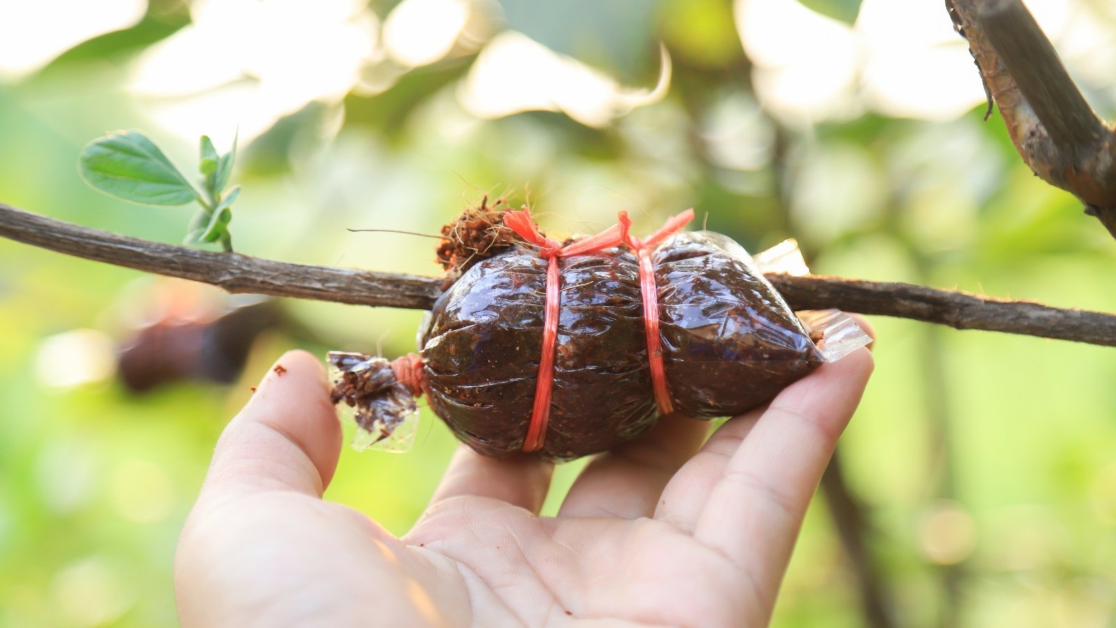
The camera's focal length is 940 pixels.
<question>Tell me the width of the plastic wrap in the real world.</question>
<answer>0.051 metres</answer>
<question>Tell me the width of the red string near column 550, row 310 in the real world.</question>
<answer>0.004 metres</answer>
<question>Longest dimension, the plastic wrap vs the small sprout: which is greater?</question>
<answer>the plastic wrap</answer>
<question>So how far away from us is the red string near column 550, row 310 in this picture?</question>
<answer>0.234 metres</answer>
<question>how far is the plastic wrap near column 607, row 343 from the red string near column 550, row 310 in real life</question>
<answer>0.017 metres</answer>
